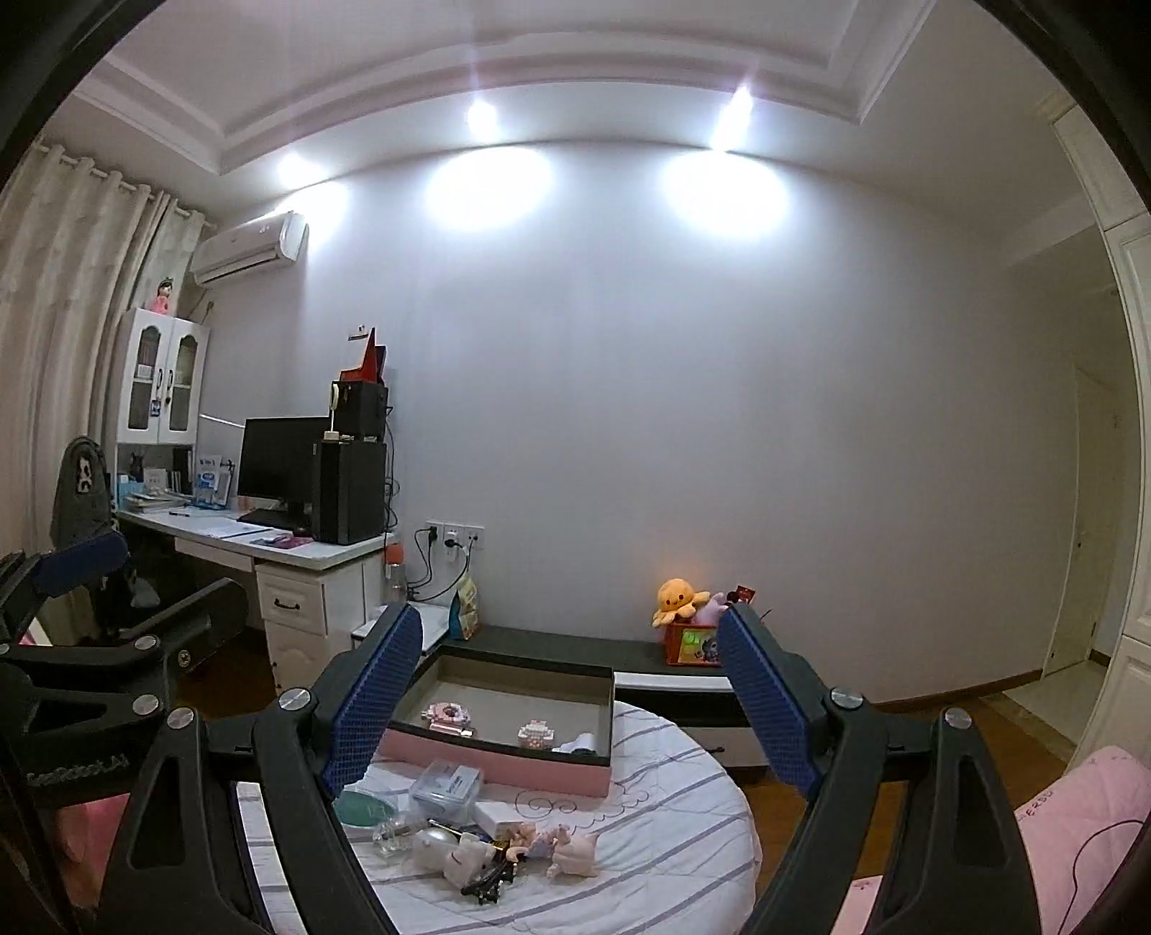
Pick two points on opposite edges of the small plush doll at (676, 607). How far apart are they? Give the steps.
Real span ≈ 14.9 cm
Edge pixels: (669, 623), (689, 584)
Span in pixels = √((689 − 669)² + (623 − 584)²) = 44 px
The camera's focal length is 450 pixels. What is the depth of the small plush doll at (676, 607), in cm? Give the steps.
Depth = focal length × real span ÷ span in pixels = 450 × 14.9 ÷ 44 = 152.4 cm
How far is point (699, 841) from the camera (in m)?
0.32
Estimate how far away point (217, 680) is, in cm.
140.5
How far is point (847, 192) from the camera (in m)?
1.45
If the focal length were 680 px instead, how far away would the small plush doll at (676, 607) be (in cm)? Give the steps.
Depth = focal length × real span ÷ span in pixels = 680 × 14.9 ÷ 44 = 230.3 cm
